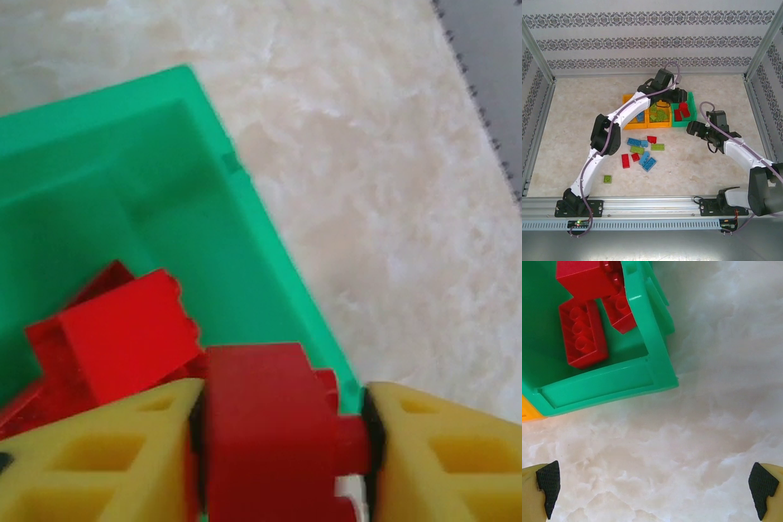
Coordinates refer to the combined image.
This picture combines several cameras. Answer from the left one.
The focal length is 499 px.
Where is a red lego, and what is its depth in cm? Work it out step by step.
Location: (267, 414)
Edges: (205, 432), (366, 432)
Apparent size = 366 − 205 = 161 px
Actual size ≈ 2.6 cm
Depth = focal length × actual size ÷ apparent size = 499 × 2.6 ÷ 161 = 8.1 cm
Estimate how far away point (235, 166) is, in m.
0.165
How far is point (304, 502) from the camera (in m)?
0.075
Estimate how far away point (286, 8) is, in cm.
31.2
